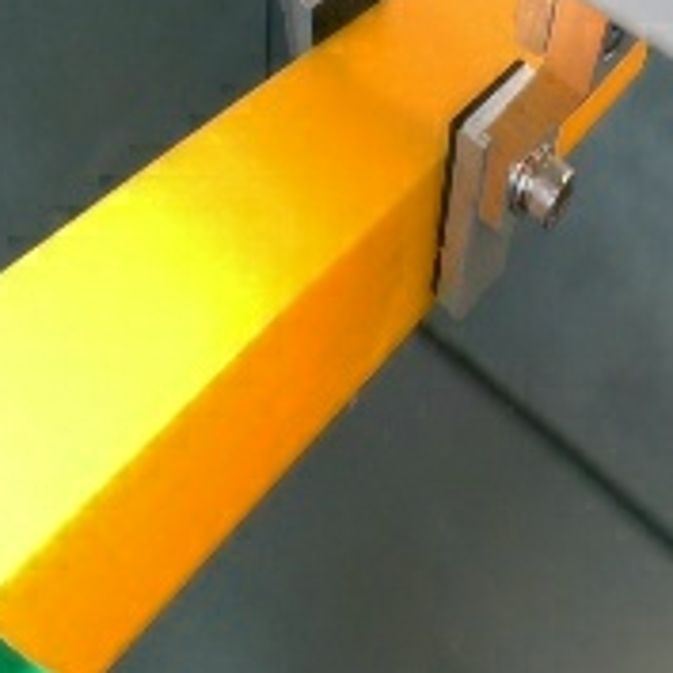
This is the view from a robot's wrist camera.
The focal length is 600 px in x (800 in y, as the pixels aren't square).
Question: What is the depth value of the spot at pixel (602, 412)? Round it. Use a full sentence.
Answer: The depth of the spot at pixel (602, 412) is 35 cm.

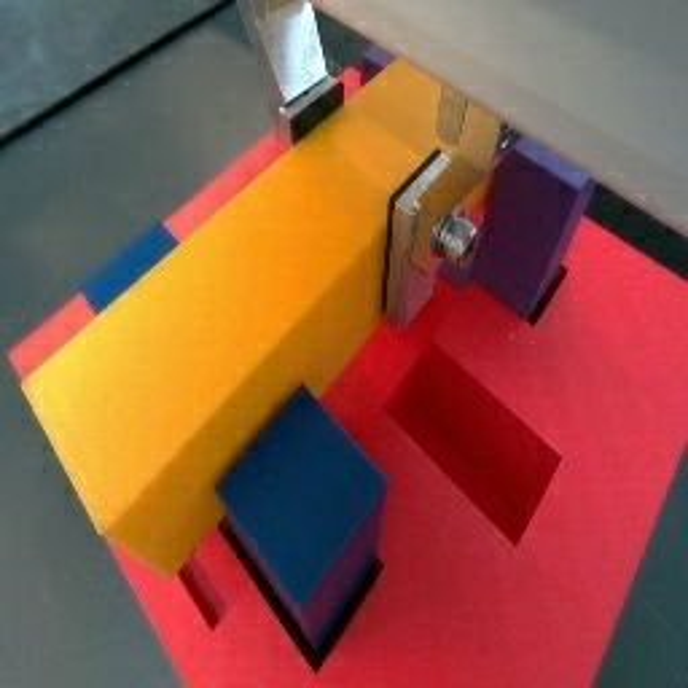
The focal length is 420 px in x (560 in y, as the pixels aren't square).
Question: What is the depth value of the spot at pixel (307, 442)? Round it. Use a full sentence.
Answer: The depth of the spot at pixel (307, 442) is 10 cm.

